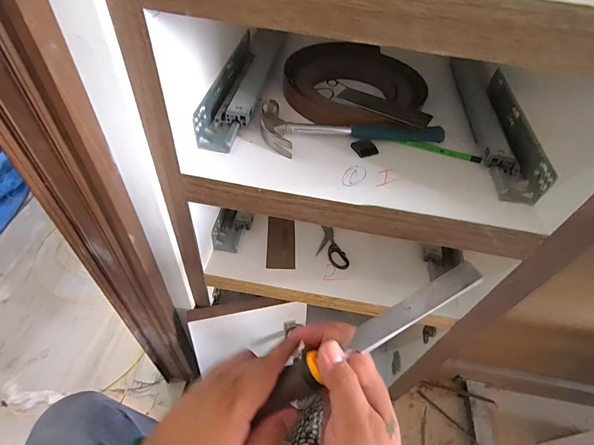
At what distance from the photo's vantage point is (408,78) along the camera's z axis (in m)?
0.528

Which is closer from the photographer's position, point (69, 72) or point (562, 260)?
point (69, 72)

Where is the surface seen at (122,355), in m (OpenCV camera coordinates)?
(-0.474, 0.363, 0.919)

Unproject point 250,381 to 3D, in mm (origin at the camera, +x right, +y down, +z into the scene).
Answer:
(-37, 125, 266)

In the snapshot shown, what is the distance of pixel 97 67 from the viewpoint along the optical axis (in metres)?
0.294

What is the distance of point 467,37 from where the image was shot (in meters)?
0.246

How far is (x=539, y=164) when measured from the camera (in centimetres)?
41.8

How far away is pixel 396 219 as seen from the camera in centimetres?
39.1

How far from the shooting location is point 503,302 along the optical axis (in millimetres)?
484

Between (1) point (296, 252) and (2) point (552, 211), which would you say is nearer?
(2) point (552, 211)

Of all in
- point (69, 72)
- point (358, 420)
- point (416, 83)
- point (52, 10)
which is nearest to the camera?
point (358, 420)

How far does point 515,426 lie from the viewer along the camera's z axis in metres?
0.880

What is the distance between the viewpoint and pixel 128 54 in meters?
0.292

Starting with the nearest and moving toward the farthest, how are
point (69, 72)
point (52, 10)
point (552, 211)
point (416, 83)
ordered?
point (52, 10), point (69, 72), point (552, 211), point (416, 83)

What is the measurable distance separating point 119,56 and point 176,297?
1.407 feet

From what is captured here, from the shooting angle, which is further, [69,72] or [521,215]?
[521,215]

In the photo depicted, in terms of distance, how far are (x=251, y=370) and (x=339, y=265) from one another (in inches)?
13.27

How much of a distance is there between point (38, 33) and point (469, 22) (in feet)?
1.036

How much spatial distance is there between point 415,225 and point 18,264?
1253mm

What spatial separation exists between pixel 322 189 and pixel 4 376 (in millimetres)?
1002

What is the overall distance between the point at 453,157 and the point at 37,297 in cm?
118.0

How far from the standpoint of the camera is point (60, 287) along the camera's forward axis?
1.036 metres

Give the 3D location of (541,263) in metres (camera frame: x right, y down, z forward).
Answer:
(0.295, 0.049, 0.407)
